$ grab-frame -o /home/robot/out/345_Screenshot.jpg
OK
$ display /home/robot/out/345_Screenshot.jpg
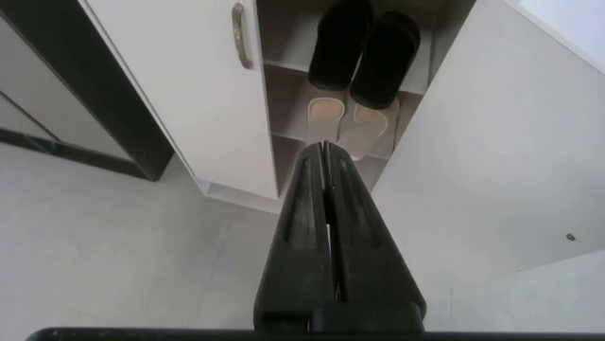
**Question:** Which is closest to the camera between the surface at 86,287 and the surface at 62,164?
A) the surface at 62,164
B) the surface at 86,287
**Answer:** B) the surface at 86,287

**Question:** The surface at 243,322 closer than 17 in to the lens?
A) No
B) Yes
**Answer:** A) No

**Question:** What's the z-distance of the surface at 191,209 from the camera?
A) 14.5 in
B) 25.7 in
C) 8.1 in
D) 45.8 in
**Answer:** D) 45.8 in

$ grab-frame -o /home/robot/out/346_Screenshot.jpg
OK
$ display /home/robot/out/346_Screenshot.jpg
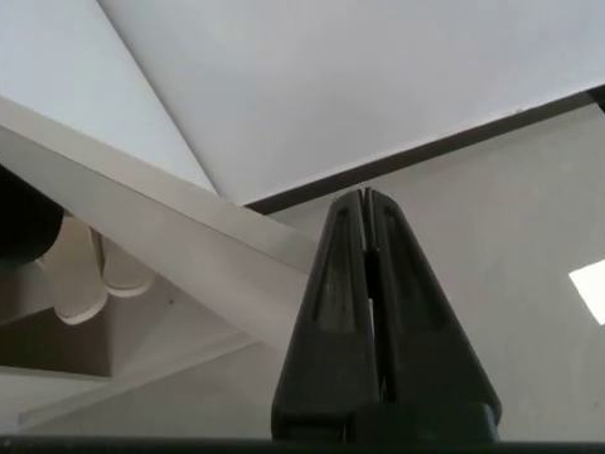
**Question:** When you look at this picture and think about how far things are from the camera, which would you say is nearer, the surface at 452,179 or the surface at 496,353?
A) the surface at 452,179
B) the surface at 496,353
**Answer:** B) the surface at 496,353

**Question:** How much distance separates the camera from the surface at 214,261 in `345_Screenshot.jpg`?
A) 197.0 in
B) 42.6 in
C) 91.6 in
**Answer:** B) 42.6 in

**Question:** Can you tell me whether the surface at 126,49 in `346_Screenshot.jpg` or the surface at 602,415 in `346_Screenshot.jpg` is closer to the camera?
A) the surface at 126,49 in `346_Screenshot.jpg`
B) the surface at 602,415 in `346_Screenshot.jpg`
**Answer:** A) the surface at 126,49 in `346_Screenshot.jpg`

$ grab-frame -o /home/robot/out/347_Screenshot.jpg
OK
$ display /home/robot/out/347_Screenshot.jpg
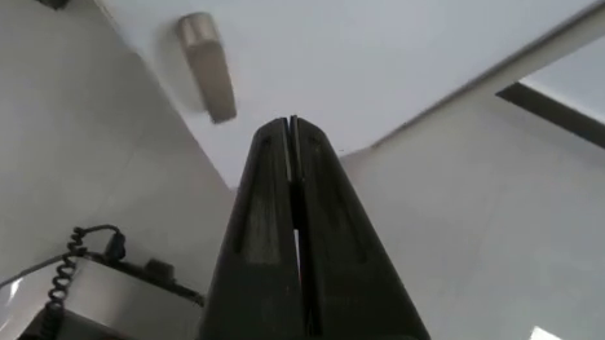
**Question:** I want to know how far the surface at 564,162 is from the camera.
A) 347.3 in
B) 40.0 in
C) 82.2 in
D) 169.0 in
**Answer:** B) 40.0 in

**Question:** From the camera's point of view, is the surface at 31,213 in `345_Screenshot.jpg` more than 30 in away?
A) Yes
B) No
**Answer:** A) Yes

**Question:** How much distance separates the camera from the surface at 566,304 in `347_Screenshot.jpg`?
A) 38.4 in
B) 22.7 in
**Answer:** A) 38.4 in

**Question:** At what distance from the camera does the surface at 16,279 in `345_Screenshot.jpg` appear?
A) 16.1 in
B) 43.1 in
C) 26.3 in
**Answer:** B) 43.1 in

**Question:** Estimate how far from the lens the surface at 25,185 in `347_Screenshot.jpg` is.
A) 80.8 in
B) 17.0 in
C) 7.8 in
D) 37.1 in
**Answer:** D) 37.1 in

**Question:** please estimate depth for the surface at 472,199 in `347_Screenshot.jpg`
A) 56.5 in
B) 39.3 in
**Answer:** B) 39.3 in

